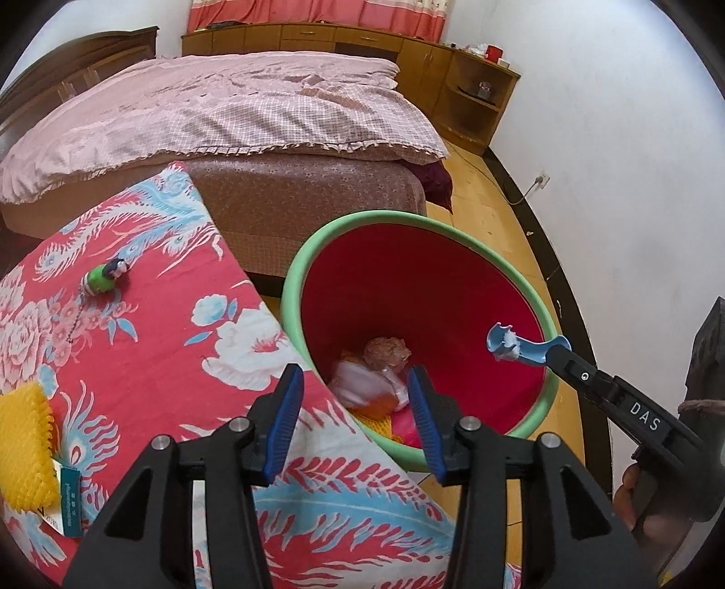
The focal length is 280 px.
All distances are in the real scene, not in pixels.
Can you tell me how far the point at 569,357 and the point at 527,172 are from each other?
1.652m

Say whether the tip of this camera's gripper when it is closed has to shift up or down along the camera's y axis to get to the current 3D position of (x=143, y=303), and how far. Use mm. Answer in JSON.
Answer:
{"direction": "up", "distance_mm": 32}

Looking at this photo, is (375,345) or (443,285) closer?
(443,285)

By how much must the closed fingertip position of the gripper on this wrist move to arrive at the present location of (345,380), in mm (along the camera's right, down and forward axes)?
(-18, 70, 222)

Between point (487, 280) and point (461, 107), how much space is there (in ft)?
7.511

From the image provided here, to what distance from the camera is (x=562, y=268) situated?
3.351ft

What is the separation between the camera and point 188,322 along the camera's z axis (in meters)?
0.150

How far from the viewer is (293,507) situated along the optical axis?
104 millimetres

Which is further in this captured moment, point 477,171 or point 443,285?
point 477,171

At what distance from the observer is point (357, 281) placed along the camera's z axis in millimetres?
311

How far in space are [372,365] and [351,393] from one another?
80 mm

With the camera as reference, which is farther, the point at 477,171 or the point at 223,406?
the point at 477,171

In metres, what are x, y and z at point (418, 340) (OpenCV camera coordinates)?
(0.090, 0.062, 0.415)

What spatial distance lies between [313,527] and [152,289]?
180 millimetres

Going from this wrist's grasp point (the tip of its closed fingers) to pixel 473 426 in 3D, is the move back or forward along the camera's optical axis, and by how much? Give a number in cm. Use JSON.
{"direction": "back", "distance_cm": 5.7}

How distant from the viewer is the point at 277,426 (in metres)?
0.079

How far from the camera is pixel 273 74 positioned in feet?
2.519

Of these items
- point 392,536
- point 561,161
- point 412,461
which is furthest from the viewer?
point 561,161

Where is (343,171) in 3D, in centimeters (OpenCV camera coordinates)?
(-2.9, -24.0, 48.2)

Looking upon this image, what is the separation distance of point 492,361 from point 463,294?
0.292 ft

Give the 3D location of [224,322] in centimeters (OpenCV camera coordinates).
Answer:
(-8.2, 1.4, 15.5)

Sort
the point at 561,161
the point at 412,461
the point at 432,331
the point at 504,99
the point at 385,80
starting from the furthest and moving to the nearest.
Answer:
the point at 504,99
the point at 561,161
the point at 385,80
the point at 432,331
the point at 412,461

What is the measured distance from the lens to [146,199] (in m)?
0.209

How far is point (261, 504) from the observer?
0.335ft

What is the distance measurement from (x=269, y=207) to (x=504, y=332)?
0.487 meters

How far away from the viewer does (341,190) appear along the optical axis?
499 millimetres

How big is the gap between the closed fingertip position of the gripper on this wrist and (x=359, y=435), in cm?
3.5
